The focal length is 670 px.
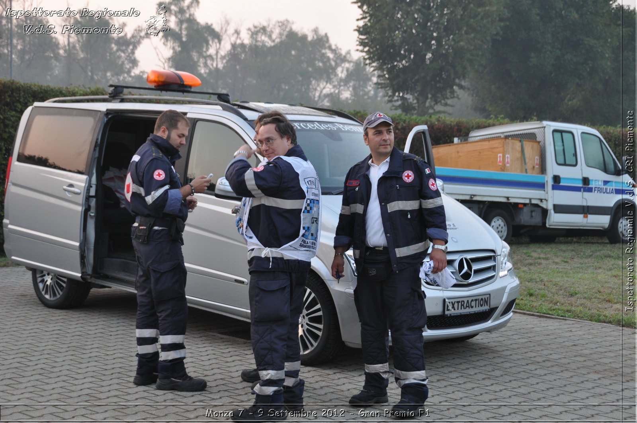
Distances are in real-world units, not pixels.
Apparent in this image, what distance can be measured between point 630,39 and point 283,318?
5272 cm

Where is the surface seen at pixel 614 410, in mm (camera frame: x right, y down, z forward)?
(2009, 1349, 4566)

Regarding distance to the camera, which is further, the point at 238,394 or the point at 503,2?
the point at 503,2

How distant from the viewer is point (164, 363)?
4.70 metres

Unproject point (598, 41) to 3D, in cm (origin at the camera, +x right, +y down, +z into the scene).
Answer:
(1811, -1104, 4362)

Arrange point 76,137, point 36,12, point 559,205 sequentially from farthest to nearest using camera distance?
point 559,205 → point 36,12 → point 76,137

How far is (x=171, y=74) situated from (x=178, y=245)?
271 cm

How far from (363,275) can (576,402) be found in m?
1.76

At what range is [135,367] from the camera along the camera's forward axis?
5.31m

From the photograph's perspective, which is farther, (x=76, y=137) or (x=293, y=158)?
(x=76, y=137)

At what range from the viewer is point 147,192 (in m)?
4.66

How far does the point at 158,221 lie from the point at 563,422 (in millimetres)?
2994

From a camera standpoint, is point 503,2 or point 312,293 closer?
point 312,293

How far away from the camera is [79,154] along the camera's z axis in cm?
691

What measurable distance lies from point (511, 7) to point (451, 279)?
4382 centimetres

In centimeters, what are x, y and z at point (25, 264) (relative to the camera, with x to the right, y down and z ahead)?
(-320, 58, 735)

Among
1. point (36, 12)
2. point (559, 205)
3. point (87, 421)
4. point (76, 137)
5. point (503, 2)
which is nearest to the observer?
point (87, 421)

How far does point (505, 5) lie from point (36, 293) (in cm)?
4194

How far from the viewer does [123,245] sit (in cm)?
758

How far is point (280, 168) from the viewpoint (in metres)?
4.08

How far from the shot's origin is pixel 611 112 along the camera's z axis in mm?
45375

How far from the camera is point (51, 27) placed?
9328 millimetres

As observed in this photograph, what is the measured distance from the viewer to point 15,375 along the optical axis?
16.5ft
